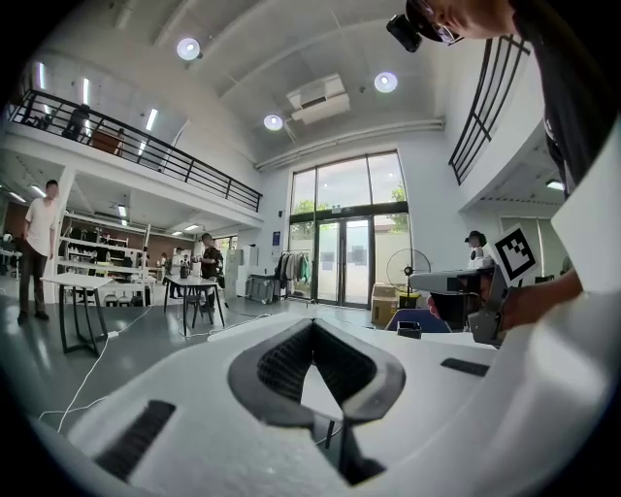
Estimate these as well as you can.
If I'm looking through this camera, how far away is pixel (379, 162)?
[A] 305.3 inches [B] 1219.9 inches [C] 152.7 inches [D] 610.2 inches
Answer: C
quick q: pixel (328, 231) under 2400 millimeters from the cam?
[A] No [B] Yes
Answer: A
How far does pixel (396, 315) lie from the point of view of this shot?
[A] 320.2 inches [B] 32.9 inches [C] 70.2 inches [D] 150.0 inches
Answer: B
